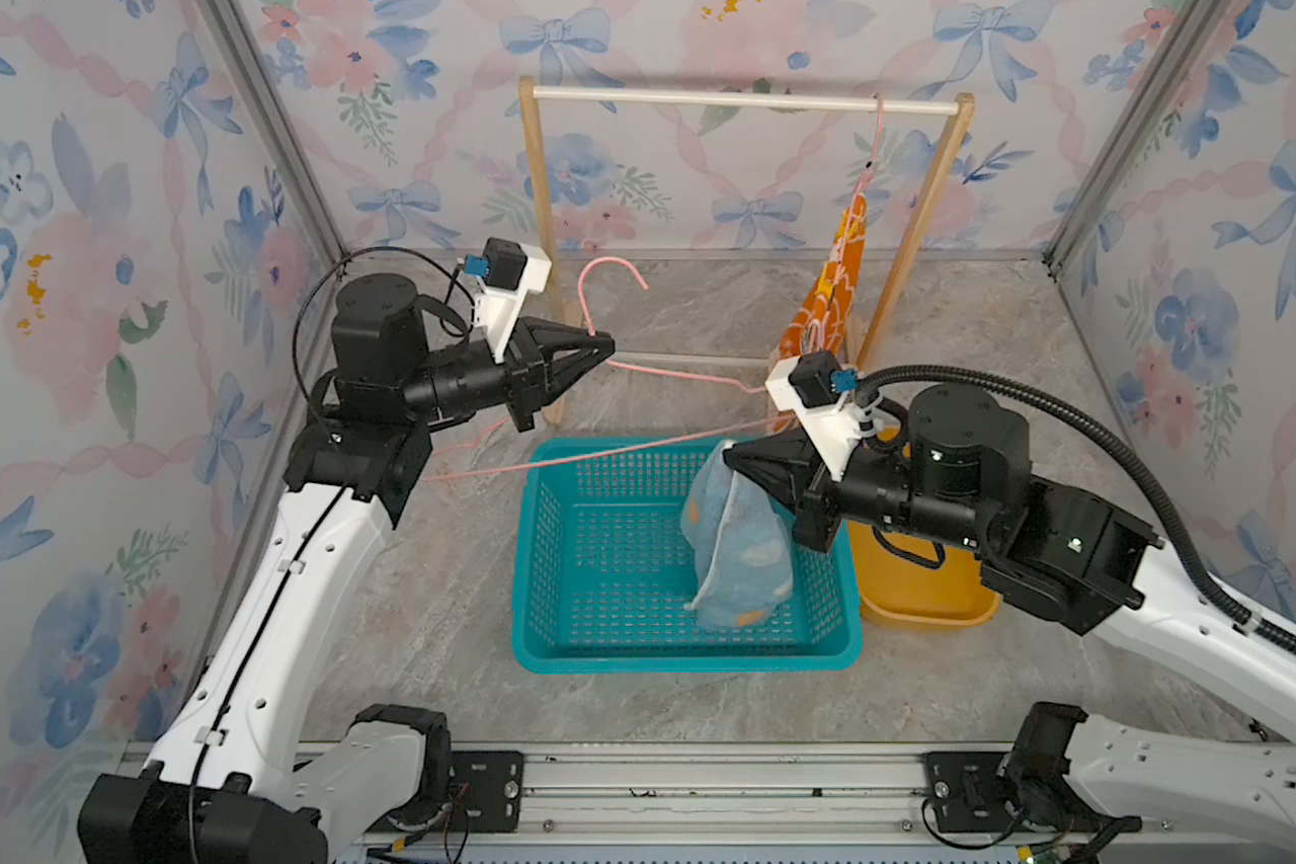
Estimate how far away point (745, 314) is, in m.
1.164
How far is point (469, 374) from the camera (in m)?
0.601
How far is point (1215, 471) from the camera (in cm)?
93.2
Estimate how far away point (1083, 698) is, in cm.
82.4
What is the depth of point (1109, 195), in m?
1.133
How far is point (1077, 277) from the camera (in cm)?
123.4
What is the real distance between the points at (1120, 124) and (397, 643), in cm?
116.7
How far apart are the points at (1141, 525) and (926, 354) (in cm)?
64.4
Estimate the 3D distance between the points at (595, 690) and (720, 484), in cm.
32.8
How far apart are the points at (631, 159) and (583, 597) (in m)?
0.623
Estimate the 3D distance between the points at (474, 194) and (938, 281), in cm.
74.5
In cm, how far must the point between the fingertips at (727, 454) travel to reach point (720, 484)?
3.8
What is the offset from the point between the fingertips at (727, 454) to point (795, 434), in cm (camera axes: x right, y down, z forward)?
5.0, -2.2, -3.8
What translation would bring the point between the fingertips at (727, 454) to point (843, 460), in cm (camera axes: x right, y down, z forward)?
8.0, -0.7, -6.9
